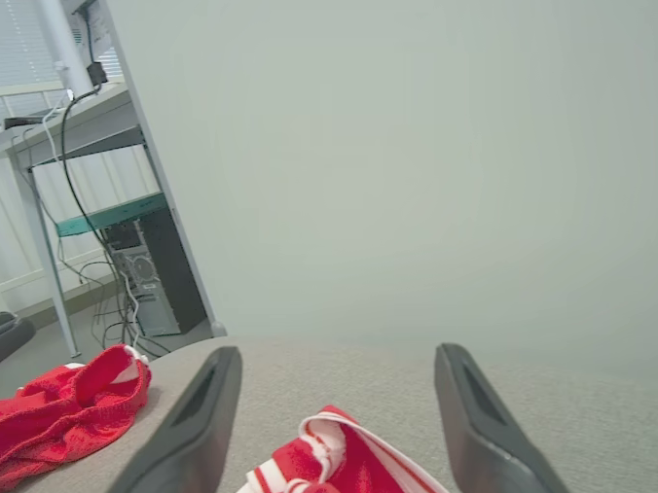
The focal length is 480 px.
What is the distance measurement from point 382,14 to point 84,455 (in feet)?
2.043

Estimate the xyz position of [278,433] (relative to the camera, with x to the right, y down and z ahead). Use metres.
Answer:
(-0.039, 0.142, 0.350)

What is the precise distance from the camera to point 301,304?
91.5 cm

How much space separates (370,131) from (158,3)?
19.04 inches

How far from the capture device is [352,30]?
702mm

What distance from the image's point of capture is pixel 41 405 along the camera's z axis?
393 millimetres

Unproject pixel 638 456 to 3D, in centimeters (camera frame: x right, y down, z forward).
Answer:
(17.2, 11.6, 24.9)

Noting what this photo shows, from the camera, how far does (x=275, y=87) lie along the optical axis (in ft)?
2.646

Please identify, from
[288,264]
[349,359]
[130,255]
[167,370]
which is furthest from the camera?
[130,255]

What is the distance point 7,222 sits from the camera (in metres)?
2.171

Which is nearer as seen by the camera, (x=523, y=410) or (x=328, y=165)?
(x=523, y=410)

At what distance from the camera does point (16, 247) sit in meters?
2.177

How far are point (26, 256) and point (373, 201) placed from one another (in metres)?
2.049

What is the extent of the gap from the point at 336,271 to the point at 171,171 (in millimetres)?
431

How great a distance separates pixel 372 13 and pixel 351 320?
469 mm

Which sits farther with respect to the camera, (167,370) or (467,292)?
(467,292)

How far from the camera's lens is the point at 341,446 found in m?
0.206

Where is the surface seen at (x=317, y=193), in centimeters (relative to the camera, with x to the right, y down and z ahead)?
(-2.0, -8.6, 81.6)

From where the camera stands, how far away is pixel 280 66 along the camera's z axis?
789mm

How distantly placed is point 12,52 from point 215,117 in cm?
191.7

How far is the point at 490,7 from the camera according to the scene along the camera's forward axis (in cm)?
58.9

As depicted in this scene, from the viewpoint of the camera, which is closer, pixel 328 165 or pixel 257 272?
pixel 328 165

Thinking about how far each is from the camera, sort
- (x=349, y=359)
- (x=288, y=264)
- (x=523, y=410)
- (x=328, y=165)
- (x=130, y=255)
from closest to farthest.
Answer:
(x=523, y=410) → (x=349, y=359) → (x=328, y=165) → (x=288, y=264) → (x=130, y=255)
